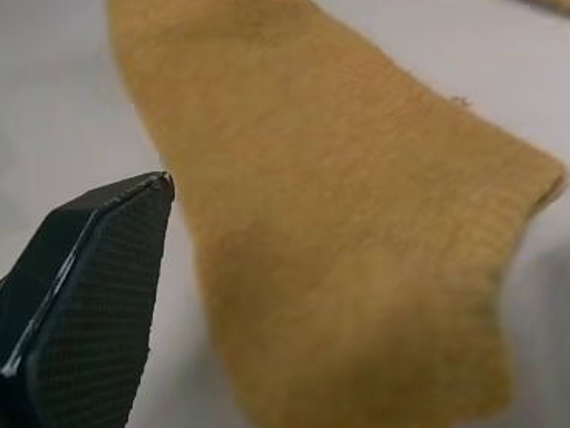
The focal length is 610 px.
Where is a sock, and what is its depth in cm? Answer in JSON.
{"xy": [357, 209], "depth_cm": 14.1}
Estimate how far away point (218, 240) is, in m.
0.14
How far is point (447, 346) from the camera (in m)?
0.11
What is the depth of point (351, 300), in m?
0.12
